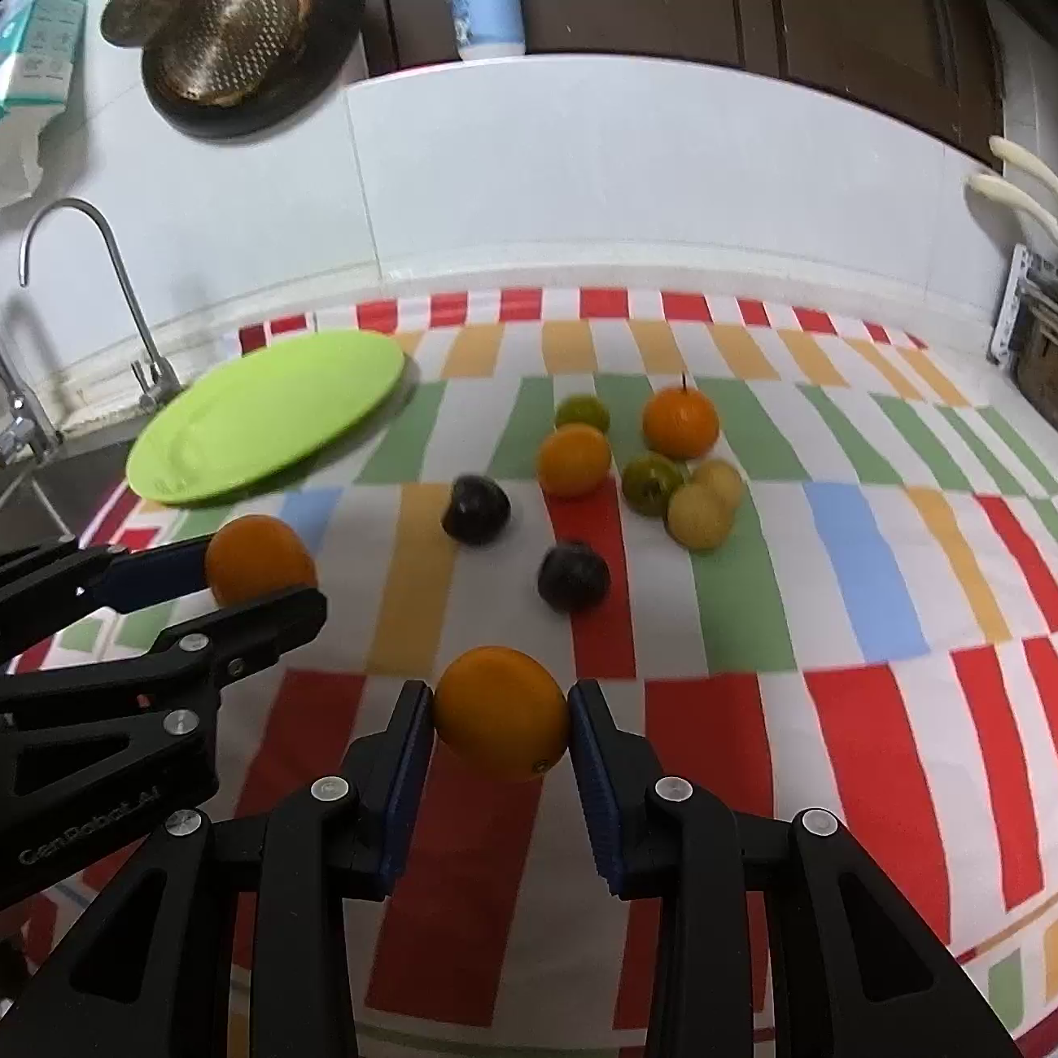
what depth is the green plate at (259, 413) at 33.4 centimeters
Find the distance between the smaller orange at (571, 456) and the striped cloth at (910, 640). 17.4 centimeters
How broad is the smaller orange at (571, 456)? 3.3 centimeters
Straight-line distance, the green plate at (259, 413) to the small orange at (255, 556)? 25.0 centimeters
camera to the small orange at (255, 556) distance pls 13.7 centimeters
